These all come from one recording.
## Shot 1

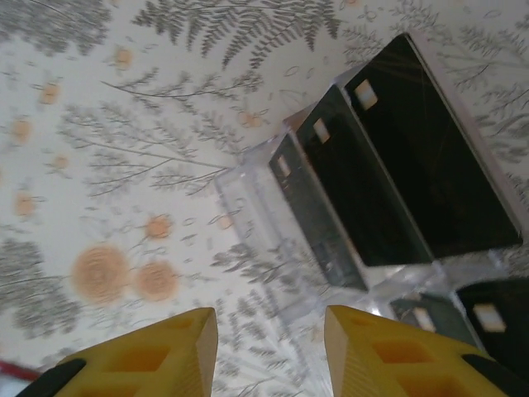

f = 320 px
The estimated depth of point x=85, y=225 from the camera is 9.2 inches.
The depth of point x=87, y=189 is 9.3 inches.
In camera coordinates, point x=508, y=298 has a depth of 5.1 inches.
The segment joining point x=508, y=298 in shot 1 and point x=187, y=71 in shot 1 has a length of 9.3 inches.
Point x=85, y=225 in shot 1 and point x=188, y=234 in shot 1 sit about 3.0 inches from each other.
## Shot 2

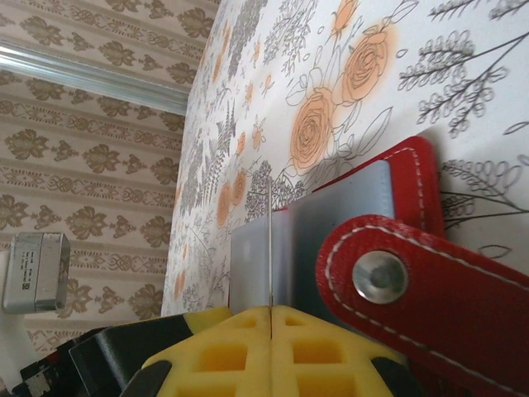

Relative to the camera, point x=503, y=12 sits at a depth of 3.0 inches.
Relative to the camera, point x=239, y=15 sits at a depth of 14.1 inches.
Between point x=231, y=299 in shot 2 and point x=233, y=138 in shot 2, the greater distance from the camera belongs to point x=233, y=138 in shot 2.
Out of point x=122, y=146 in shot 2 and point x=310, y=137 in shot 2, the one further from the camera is point x=122, y=146 in shot 2.
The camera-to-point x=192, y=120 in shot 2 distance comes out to 23.3 inches.
